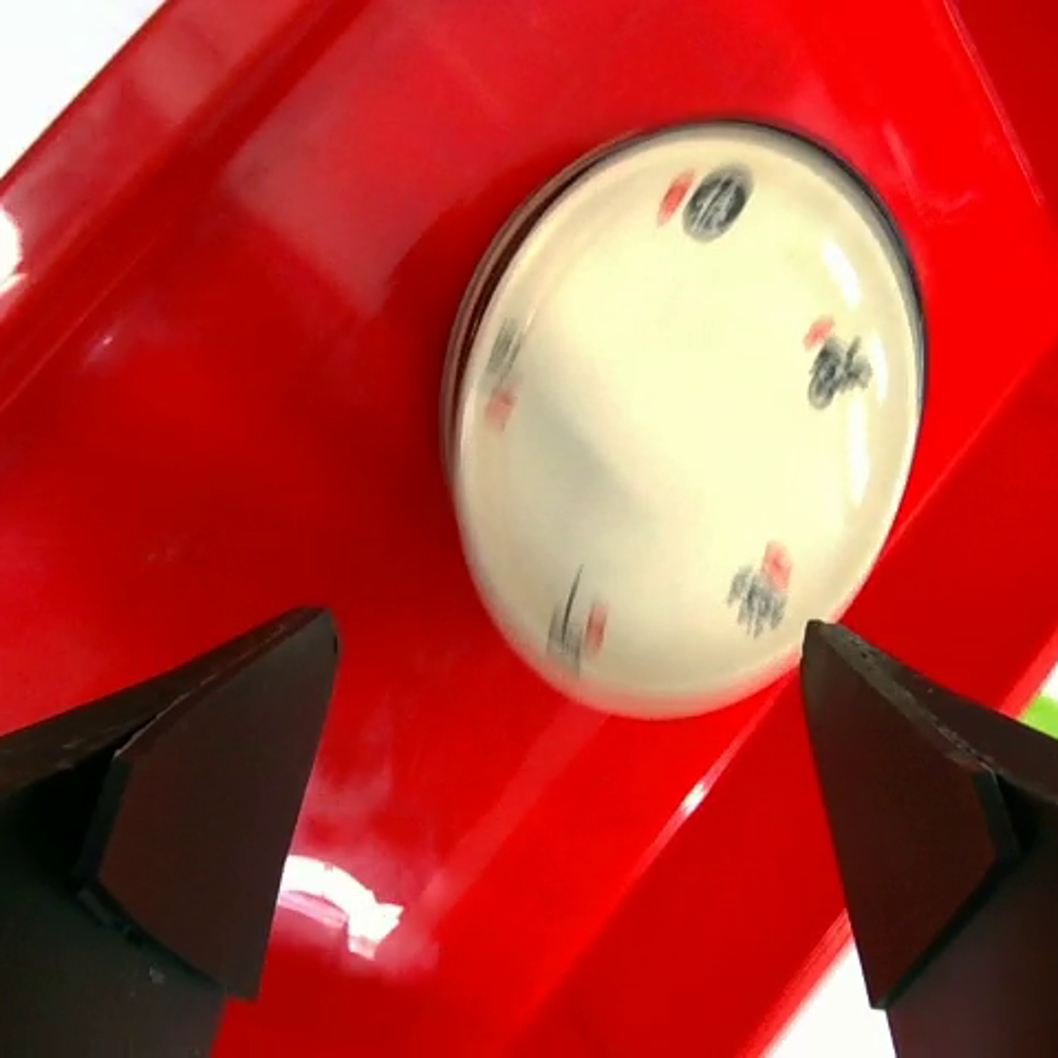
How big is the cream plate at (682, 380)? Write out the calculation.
Real size: about 15.9 cm
Edge pixels: (683, 126), (683, 715)
Size in the image = 715 - 126 = 589 px
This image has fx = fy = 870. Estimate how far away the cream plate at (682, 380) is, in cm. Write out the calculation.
Depth = focal length * real size / size in the image = 870 * 15.9 / 589 = 23.5 cm
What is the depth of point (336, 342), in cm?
22.3
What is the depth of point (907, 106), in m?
0.28
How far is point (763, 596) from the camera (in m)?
0.26
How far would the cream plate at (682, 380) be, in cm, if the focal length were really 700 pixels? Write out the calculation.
Depth = focal length * real size / size in the image = 700 * 15.9 / 589 = 18.9 cm
